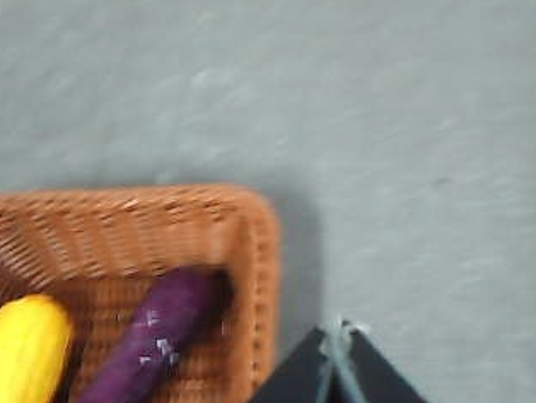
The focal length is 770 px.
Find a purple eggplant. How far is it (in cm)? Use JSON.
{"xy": [134, 374], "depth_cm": 39.8}
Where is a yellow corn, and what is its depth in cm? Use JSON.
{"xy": [11, 390], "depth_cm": 39.9}
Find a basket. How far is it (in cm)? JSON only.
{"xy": [253, 258], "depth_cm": 42.9}
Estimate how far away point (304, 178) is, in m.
0.517
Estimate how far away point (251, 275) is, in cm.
42.6
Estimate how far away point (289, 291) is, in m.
0.477
